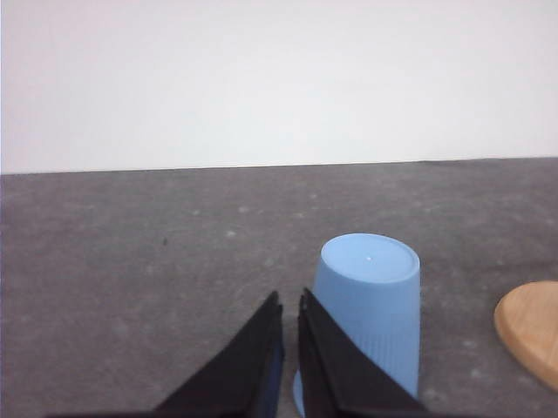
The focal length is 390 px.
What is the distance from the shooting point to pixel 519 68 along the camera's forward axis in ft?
2.420

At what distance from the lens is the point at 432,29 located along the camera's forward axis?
687mm

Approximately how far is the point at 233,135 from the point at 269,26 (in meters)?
0.191

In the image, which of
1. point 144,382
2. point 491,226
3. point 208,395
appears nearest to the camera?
point 208,395

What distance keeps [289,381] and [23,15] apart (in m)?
0.659

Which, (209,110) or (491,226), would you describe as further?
(209,110)

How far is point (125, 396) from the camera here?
275 mm

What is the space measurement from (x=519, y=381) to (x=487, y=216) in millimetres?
309

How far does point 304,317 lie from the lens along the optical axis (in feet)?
0.348

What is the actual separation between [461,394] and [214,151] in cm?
56.4

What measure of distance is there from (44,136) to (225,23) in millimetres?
358

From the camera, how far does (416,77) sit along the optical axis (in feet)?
2.354

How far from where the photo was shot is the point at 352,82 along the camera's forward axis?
27.75 inches

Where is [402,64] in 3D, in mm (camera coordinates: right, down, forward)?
(198, -256, 704)

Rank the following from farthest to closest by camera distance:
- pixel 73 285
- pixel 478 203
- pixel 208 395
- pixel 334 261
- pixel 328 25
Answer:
1. pixel 328 25
2. pixel 478 203
3. pixel 73 285
4. pixel 334 261
5. pixel 208 395

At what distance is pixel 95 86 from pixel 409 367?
0.640 m

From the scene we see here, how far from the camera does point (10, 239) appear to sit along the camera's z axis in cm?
47.9

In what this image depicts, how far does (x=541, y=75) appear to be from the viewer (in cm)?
75.0

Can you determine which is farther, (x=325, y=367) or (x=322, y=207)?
(x=322, y=207)

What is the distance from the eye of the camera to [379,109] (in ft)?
2.400

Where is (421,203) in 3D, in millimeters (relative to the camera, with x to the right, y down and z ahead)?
(196, -8, 593)

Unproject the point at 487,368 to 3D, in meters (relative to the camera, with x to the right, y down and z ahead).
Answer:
(0.149, 0.122, 0.301)

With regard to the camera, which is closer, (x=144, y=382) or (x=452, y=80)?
(x=144, y=382)
